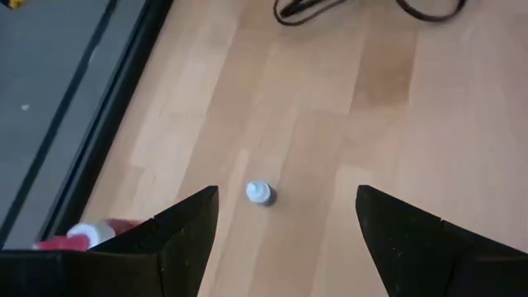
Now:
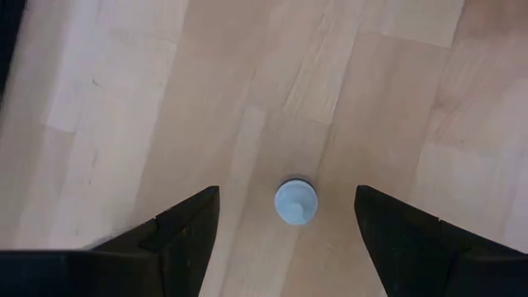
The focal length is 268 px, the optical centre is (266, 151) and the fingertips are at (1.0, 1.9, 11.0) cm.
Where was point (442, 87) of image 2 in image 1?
[346, 134]
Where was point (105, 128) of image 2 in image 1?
[162, 164]
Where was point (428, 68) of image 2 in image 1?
[337, 125]
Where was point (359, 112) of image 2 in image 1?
[301, 149]
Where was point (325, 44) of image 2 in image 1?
[282, 114]
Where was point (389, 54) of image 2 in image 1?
[316, 119]
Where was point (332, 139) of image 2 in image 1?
[286, 163]
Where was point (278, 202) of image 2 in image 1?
[247, 189]
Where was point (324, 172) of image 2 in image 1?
[283, 182]
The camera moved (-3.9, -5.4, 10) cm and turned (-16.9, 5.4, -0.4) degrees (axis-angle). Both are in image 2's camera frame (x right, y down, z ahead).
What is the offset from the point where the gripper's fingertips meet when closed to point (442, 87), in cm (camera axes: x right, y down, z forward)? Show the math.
In image 1: (346, 134)
Lens distortion: small
Corrected for the turn = (346, 134) rotated by (16.9, -5.4, 0.4) degrees = (324, 53)
Shift in x = 324 - 442 = -118 px
Pixels from centre = 324 - 266 = 58 px
Depth = (focal length * move right - pixels from centre * move ahead) / shift = (268 * (-3.9) - 58 * 10) / (-118) = (-1045.2 - 580) / (-118) = -1625.2 / (-118) = 13.8 cm
Right of the camera = (x - centre x) * depth / focal length = (442 - 266) * 13.8 / 268 = 9.1 cm
Down from the camera = (y - centre y) * depth / focal length = (87 - 151) * 13.8 / 268 = -3.3 cm
Offset = (right, down, depth) - fingertips = (9.1, -3.3, 13.8) - (1.0, 1.9, 11.0) = (8.1, -5.2, 2.8) cm
Is that point where the fingertips would close? no
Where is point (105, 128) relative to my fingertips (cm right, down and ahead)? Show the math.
In image 1: (162, 164)
Lens distortion: small
Corrected for the turn = (162, 164) rotated by (16.9, -5.4, 0.4) degrees = (128, 81)
Shift in y = 81 - 128 = -47 px
Pixels from centre = 81 - 151 = -70 px
Depth = (focal length * move down - pixels from centre * move ahead) / shift = (268 * (-5.4) - (-70) * 10) / (-47) = (-1447.2 - (-700)) / (-47) = -747.2 / (-47) = 15.9 cm
Right of the camera = (x - centre x) * depth / focal length = (105 - 266) * 15.9 / 268 = -9.6 cm
Down from the camera = (y - centre y) * depth / focal length = (128 - 151) * 15.9 / 268 = -1.4 cm
Offset = (right, down, depth) - fingertips = (-9.6, -1.4, 15.9) - (1.0, 1.9, 11.0) = (-10.6, -3.3, 4.9) cm
Is that point where the fingertips would close? no
